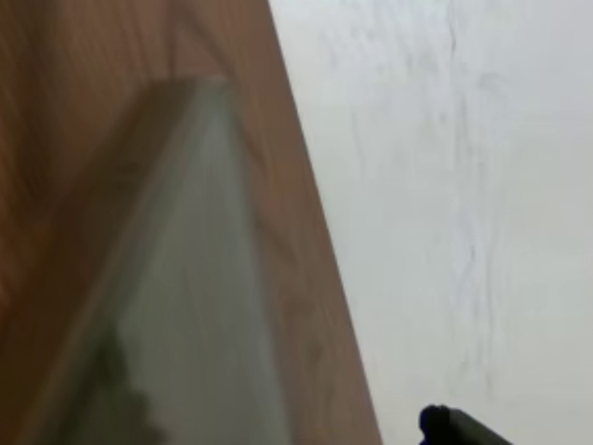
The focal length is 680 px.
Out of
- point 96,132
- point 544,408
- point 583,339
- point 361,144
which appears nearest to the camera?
point 96,132

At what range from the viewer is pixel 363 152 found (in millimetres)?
617

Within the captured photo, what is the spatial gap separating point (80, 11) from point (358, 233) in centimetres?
40.9

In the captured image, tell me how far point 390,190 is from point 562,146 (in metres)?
0.16

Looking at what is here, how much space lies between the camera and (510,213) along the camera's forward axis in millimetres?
602

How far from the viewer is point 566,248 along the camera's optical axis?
610 millimetres

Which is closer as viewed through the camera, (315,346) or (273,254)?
(273,254)

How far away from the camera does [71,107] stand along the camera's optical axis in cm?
36.8

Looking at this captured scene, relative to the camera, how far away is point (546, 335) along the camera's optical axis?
27.78 inches

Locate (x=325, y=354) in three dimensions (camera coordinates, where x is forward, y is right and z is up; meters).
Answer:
(0.781, 0.029, -0.148)

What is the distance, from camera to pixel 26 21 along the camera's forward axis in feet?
1.08

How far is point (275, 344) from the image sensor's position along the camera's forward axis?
666 mm

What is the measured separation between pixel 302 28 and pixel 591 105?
213 mm

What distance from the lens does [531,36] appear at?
474 mm

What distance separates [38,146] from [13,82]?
0.04 meters

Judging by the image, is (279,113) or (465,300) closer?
(279,113)

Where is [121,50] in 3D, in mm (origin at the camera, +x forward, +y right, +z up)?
(395, -106, 104)

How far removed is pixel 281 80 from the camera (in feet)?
1.87

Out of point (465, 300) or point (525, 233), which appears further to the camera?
point (465, 300)

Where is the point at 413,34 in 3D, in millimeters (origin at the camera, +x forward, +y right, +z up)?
(506, 82, 137)

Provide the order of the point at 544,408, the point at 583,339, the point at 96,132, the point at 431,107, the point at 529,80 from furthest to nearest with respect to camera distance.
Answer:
the point at 544,408, the point at 583,339, the point at 431,107, the point at 529,80, the point at 96,132

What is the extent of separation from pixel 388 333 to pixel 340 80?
36.4cm

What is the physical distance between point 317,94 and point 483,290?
0.857 ft
